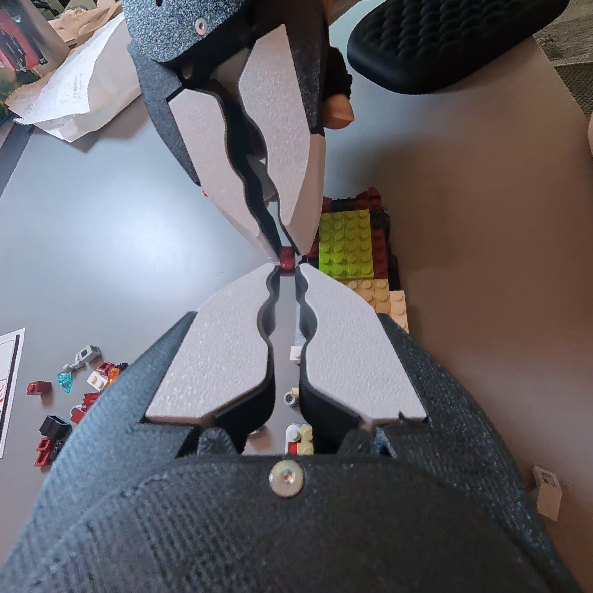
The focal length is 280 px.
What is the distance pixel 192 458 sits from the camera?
5.3 cm

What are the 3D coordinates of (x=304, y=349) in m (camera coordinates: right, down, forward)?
(0.002, 0.015, 0.082)

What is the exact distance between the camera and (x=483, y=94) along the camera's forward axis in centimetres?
22.5

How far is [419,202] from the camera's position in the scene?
201 mm

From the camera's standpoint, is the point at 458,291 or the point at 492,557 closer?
the point at 492,557

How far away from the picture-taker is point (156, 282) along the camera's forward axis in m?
0.22

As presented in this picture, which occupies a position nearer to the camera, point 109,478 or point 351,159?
point 109,478

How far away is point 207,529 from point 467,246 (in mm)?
198

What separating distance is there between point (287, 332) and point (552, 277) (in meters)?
0.16

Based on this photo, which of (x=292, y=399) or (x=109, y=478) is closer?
(x=109, y=478)

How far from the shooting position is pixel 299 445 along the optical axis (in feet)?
0.47

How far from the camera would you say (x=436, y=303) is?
174mm

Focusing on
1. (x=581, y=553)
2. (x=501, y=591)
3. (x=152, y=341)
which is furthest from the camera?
(x=152, y=341)

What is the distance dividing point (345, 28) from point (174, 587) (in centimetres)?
43.2

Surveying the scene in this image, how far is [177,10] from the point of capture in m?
0.11

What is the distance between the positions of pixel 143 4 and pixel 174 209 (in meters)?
0.15

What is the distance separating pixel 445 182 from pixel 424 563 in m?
0.22

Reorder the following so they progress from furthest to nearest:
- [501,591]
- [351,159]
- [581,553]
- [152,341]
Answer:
1. [351,159]
2. [152,341]
3. [581,553]
4. [501,591]

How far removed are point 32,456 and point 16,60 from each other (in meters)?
0.52

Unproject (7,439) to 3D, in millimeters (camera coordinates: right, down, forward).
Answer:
(-206, 101, 198)

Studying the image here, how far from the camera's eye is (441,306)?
0.17 metres

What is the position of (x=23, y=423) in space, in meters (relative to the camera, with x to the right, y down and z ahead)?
(-0.196, 0.091, 0.200)

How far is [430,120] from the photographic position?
226 millimetres
